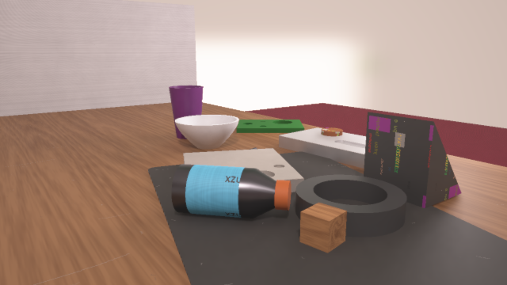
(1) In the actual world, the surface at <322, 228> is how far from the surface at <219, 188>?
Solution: 4 inches
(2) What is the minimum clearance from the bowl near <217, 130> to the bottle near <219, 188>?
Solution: 9 inches
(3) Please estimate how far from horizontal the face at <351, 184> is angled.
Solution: 89 deg
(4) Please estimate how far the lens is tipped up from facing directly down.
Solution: 77 deg
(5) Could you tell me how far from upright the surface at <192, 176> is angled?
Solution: 49 deg
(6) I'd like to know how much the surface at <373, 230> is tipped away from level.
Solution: 90 deg
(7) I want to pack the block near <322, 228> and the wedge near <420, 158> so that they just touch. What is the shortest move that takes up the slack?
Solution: 5 inches
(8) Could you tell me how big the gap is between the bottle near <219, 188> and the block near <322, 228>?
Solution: 1 inch
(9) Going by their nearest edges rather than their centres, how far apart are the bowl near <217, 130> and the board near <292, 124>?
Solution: 3 inches
